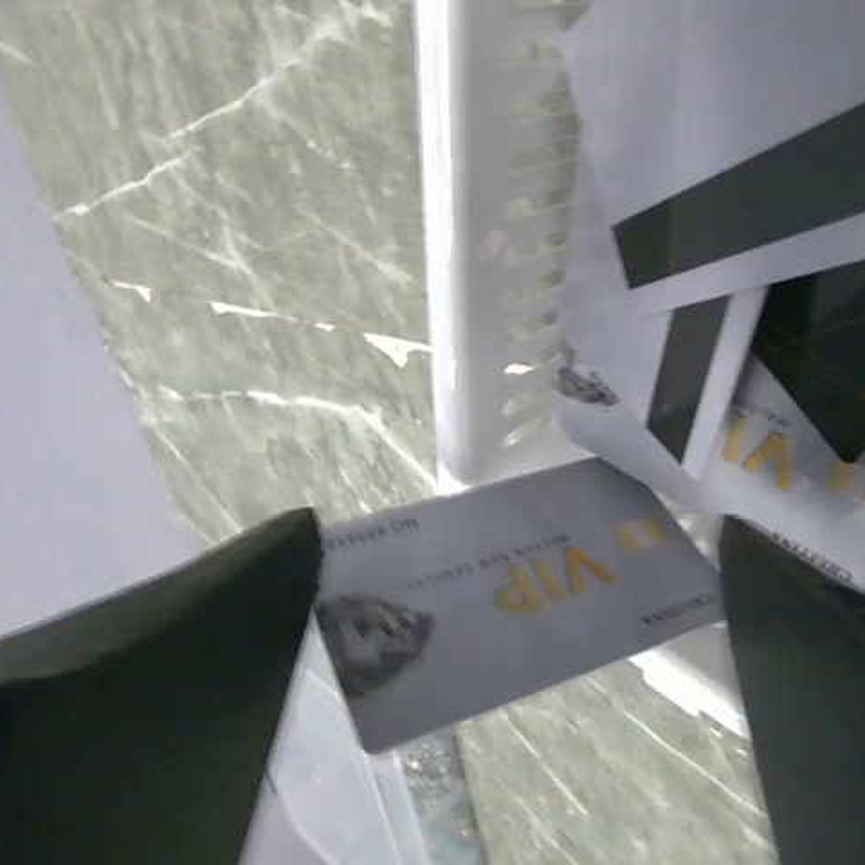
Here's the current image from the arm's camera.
Operator: What forward distance along the gripper's pointing direction separates the fingertips from the white basket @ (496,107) (cm)? Round it. Answer in a sentence.
Robot: The axial distance from the jaws to the white basket is 5 centimeters.
